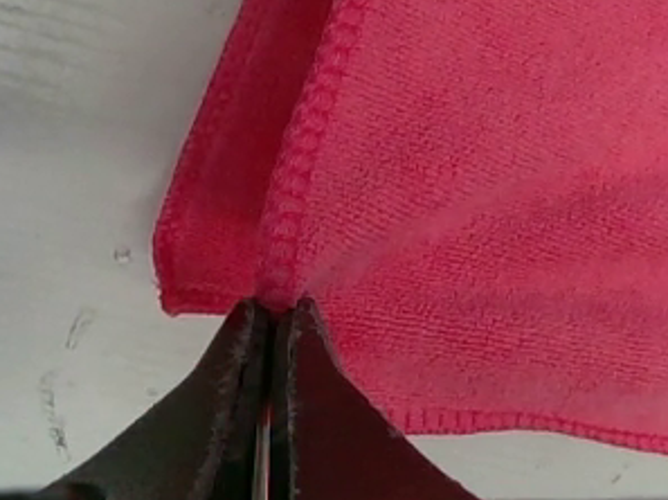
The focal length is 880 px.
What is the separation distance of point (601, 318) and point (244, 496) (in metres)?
0.154

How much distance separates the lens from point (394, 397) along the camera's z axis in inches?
7.70

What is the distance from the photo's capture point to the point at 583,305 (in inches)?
8.13

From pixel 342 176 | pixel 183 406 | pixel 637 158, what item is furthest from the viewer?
pixel 637 158

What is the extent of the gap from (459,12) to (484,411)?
94mm

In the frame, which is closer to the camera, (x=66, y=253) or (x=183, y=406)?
(x=183, y=406)

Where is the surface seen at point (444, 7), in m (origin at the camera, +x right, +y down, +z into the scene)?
(0.022, -0.049, 0.172)

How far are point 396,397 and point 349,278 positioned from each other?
33 mm

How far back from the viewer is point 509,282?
197mm

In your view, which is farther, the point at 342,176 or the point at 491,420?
the point at 491,420

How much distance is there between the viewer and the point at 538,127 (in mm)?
186

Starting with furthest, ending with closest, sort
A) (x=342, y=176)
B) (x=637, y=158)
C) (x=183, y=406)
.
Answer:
1. (x=637, y=158)
2. (x=342, y=176)
3. (x=183, y=406)

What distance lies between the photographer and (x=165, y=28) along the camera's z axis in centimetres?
17.6

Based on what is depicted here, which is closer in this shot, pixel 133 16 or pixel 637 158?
pixel 133 16

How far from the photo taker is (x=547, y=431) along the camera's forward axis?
22.4 cm

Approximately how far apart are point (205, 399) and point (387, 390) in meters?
0.098

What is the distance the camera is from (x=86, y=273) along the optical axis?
0.201 meters

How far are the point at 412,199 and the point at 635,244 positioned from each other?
59mm

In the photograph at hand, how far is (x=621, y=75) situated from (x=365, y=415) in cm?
12.2

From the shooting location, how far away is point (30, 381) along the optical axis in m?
0.213

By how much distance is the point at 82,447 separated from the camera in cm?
22.5

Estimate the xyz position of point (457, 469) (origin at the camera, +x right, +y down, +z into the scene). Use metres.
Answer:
(0.034, 0.060, 0.249)

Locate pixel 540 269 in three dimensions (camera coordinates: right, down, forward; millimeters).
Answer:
(46, 4, 199)
